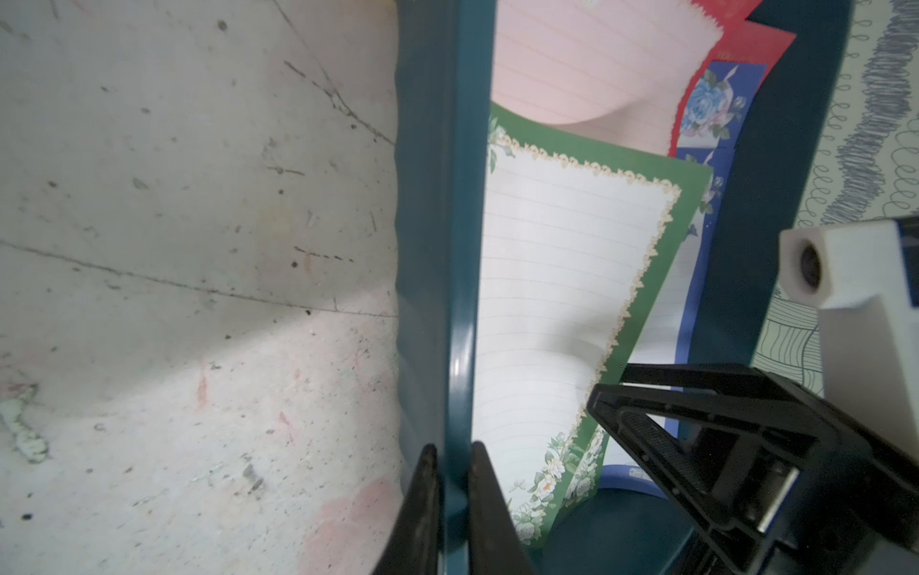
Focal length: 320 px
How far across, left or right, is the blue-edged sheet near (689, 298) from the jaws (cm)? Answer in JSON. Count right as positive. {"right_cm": 16.7}
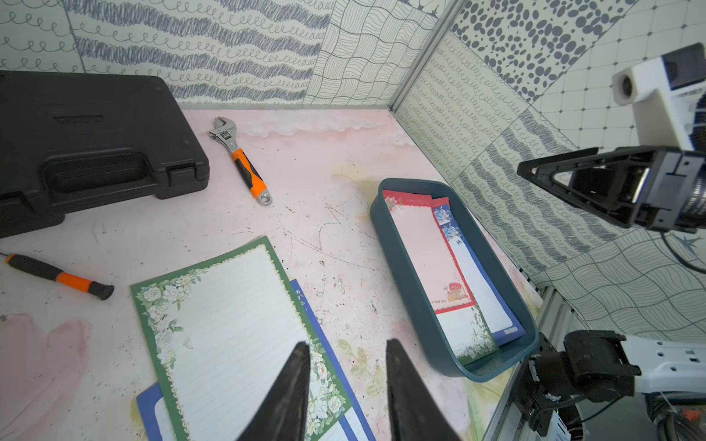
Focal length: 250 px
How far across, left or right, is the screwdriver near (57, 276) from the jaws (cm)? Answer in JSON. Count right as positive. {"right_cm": -30.3}
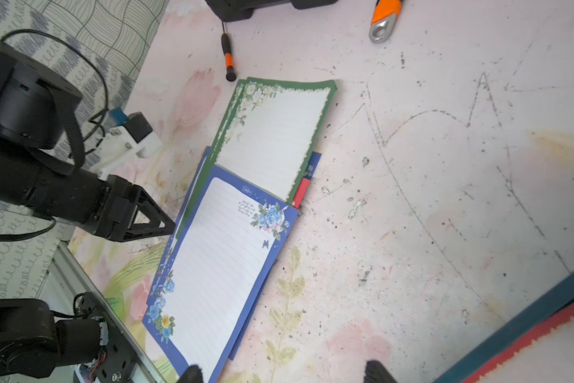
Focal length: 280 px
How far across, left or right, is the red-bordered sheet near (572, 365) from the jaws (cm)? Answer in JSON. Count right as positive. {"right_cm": 18.5}
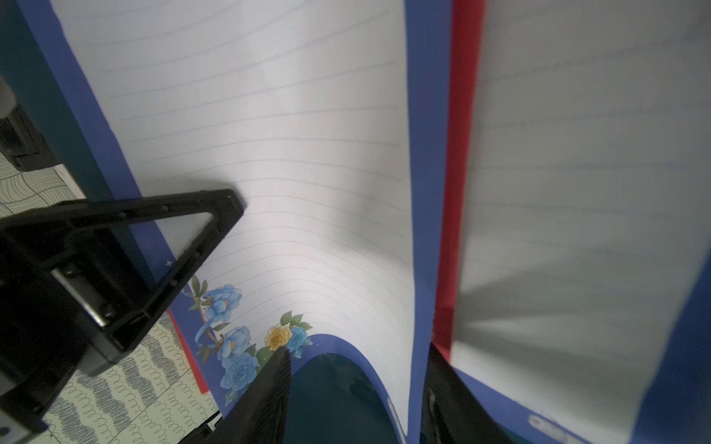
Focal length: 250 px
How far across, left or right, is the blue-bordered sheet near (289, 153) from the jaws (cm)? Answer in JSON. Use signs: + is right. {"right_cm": -2.8}
